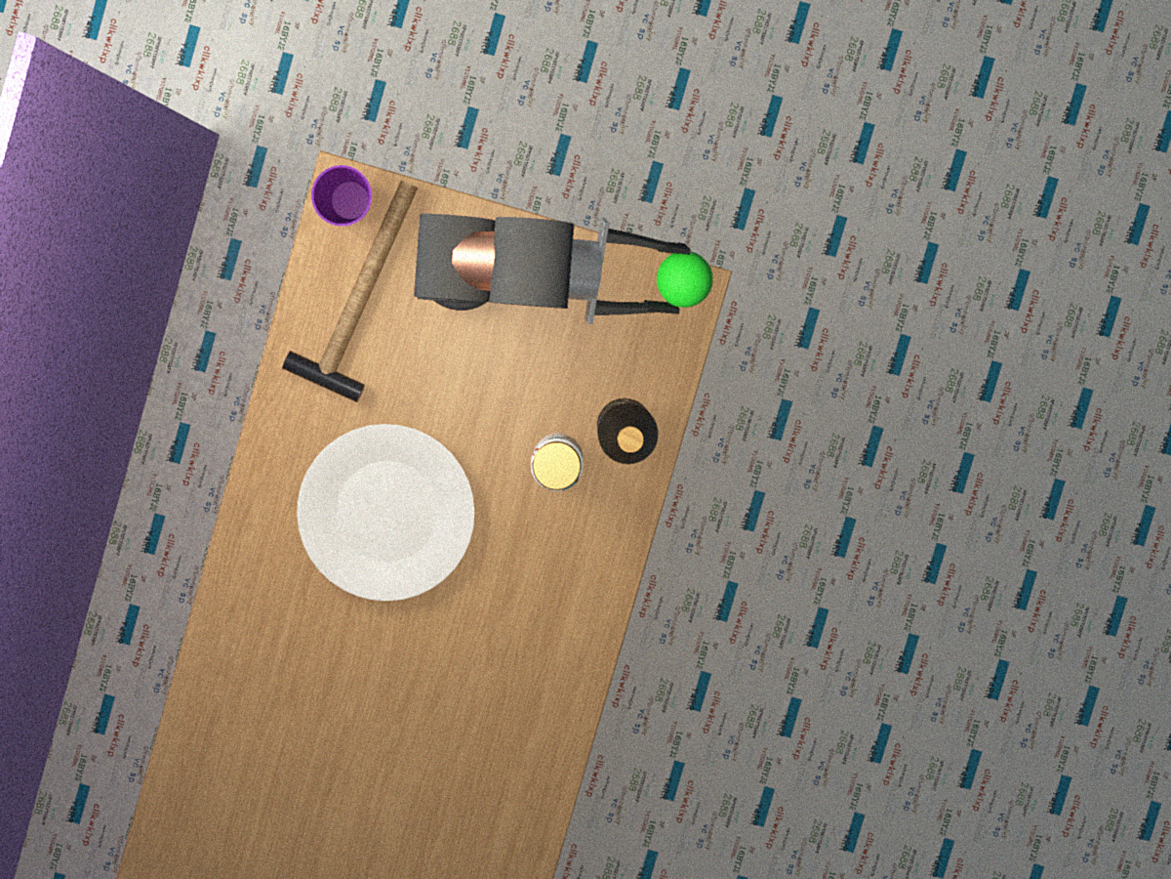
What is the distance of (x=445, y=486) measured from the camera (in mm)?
2467

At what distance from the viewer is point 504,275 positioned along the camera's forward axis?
197.5 centimetres

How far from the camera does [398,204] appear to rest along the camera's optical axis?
242.8 centimetres

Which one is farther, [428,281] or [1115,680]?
[1115,680]

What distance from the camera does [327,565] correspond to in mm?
2466

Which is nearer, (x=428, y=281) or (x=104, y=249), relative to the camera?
(x=428, y=281)

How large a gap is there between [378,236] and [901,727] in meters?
1.312

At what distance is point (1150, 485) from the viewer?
3096 mm

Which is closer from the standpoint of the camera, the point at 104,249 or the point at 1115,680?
the point at 104,249

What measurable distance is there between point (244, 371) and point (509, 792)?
3.137ft

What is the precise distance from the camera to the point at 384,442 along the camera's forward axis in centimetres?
246.1

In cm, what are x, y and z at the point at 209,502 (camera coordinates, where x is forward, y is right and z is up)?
(309.3, -63.8, -10.7)

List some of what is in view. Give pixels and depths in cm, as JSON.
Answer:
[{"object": "plate", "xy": [385, 512], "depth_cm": 247.5}, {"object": "cup", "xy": [342, 195], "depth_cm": 244.9}]

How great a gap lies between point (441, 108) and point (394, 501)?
86.2 cm

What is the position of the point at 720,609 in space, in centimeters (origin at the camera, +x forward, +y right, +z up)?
(310.7, 23.0, -29.0)

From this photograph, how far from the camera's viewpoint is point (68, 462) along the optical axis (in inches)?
106.06

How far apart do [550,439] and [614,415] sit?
0.118 meters

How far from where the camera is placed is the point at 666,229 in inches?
120.75
